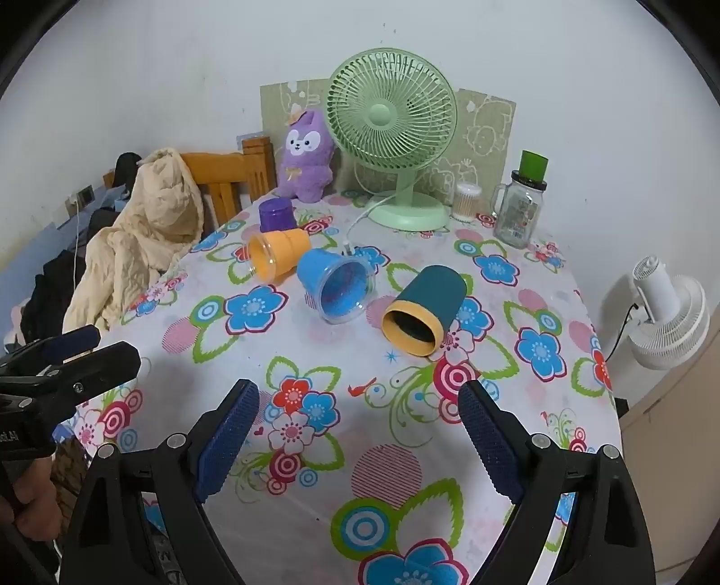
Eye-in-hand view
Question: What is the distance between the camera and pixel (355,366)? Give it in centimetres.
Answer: Roughly 28.1 centimetres from the viewpoint.

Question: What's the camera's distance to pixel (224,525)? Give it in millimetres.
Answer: Around 156 millimetres.

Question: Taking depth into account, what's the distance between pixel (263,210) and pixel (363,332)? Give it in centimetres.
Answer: 24.0 centimetres or so.

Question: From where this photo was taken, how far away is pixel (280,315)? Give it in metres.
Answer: About 0.333 metres.

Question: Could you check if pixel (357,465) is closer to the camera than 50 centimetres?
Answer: Yes.

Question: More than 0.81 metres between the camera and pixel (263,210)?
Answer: No.

